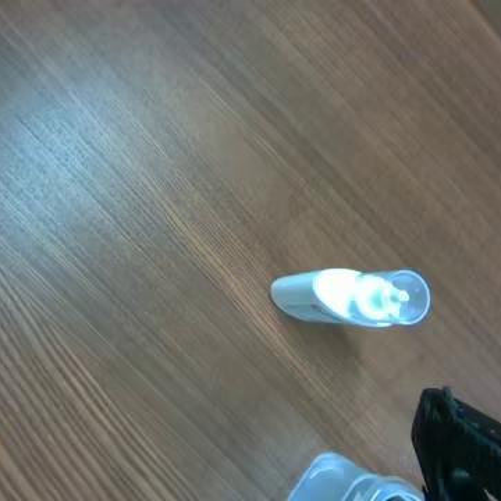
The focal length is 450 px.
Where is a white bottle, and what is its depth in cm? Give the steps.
Location: (333, 297)
Edges: (350, 323), (351, 270)
Size in pixels = √((351 - 350)² + (323 - 270)²) = 53 px
Real size ≈ 3.3 cm
Depth = focal length × real size / size in pixels = 450 × 3.3 / 53 = 28.0 cm
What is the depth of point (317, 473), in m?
0.362
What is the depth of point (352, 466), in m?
0.351
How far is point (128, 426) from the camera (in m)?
0.345
